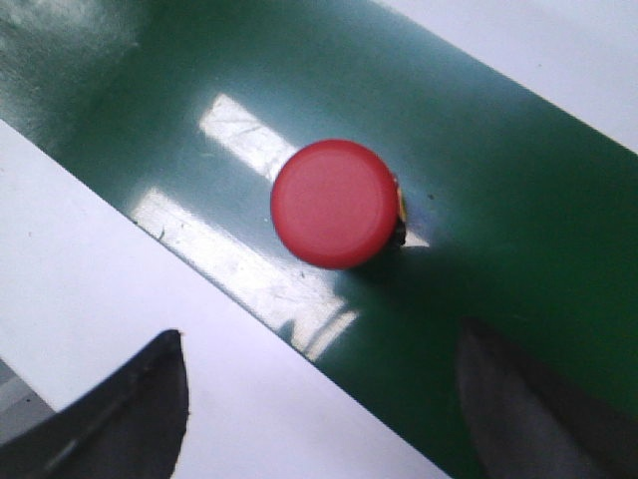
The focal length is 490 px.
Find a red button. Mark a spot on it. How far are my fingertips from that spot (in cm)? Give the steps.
Where the fingertips would meet: at (328, 362), depth ≈ 11.7 cm
Red button: at (333, 200), depth ≈ 11.7 cm
Ahead = object depth - fingertip depth = 11.7 - 11.7 = 0.0 cm
Right of the fingertips ≈ 0.1 cm
Down from the fingertips ≈ -3.9 cm
Straight-line distance = √(ahead² + right² + down²) = √(0.0² + 0.1² + (-3.9)²) = 3.9 cm
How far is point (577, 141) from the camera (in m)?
0.199
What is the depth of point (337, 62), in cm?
21.8
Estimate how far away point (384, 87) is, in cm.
21.3
